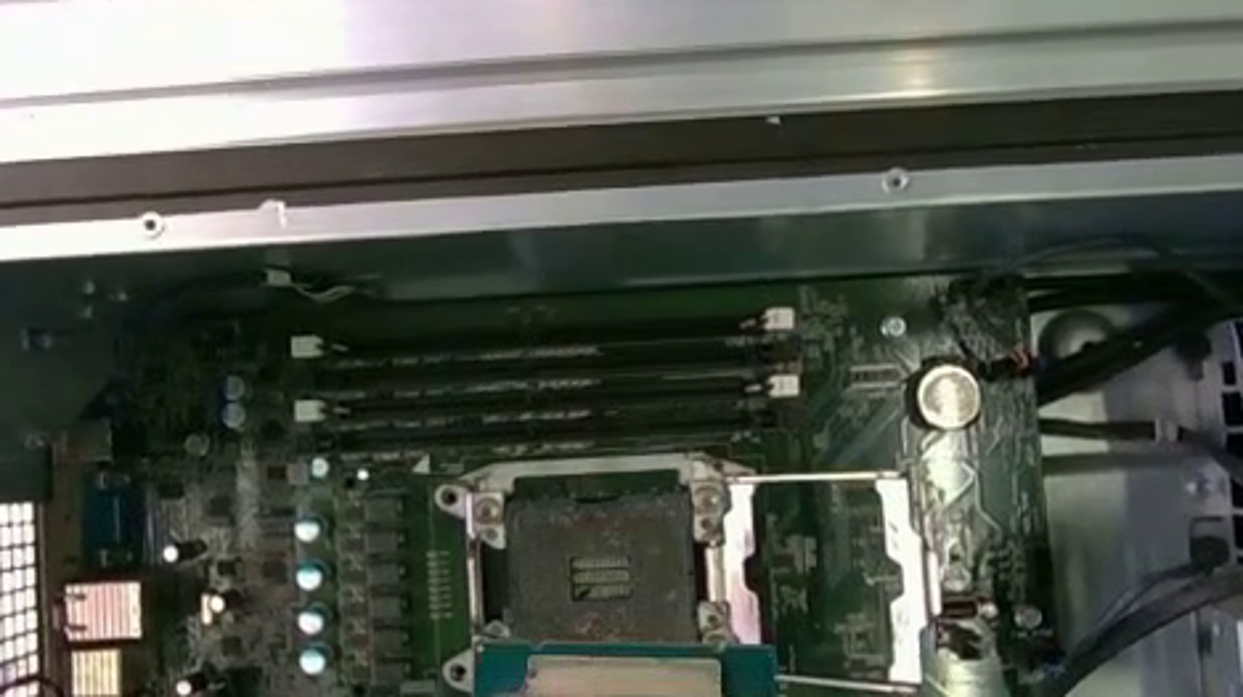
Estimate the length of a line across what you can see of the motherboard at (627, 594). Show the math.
Actual span ~ 30.0 cm
Edge pixels: (62, 607), (1047, 586)
Span in pixels = sqrt((1047 - 62)**2 + (607 - 586)**2) = 985 px
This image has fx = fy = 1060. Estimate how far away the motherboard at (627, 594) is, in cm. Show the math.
Depth = focal length * actual span / span in pixels = 1060 * 30.0 / 985 = 32.3 cm
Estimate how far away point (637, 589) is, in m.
0.332
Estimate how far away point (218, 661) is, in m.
0.335
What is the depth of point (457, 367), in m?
0.339
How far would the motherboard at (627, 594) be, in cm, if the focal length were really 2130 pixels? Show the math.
Depth = focal length * actual span / span in pixels = 2130 * 30.0 / 985 = 64.9 cm
